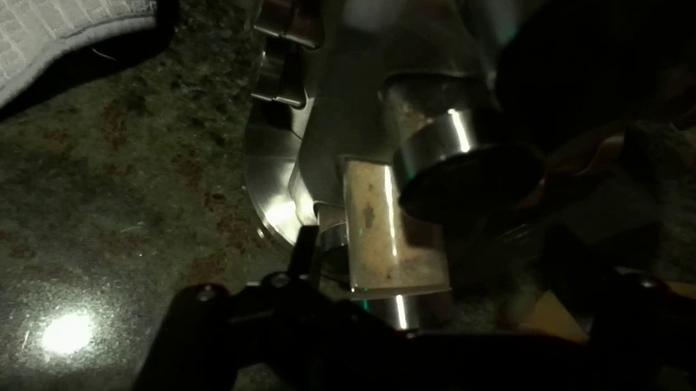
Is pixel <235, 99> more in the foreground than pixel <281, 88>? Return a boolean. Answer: false
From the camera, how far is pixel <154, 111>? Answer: ~304 millimeters
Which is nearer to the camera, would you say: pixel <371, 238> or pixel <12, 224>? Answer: pixel <371, 238>
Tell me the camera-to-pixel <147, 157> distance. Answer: ~291 millimeters
